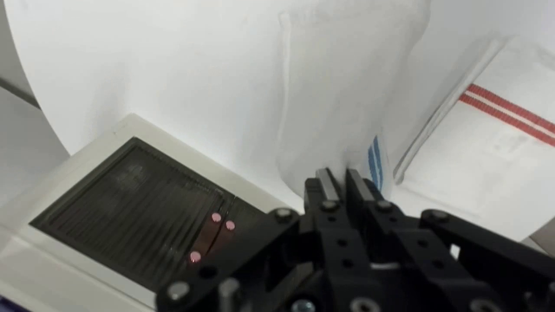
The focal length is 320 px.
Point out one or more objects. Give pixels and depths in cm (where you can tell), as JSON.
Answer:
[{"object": "table", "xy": [183, 64], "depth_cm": 49.6}, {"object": "towel", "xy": [338, 86]}]

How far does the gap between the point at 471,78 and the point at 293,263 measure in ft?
1.270

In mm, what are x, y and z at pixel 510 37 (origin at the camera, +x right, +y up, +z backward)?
(272, 140, -372)

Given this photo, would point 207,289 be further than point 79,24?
No

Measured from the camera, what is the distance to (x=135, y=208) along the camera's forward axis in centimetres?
43.4

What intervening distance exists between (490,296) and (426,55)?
393 mm

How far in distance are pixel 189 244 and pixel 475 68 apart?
43.1 centimetres

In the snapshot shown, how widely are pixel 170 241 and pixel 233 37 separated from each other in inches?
11.64

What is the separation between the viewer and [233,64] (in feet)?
1.557

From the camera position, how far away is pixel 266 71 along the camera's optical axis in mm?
468

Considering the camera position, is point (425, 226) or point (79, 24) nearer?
point (425, 226)

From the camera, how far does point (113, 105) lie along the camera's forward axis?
0.571 meters

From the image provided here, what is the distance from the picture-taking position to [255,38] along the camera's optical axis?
0.447m

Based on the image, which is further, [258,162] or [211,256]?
[258,162]

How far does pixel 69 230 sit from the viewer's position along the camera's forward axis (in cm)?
37.4

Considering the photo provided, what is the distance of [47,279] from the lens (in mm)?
330

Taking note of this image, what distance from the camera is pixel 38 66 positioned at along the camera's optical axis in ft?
1.855

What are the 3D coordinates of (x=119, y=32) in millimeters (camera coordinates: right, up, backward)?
(-244, 193, -494)
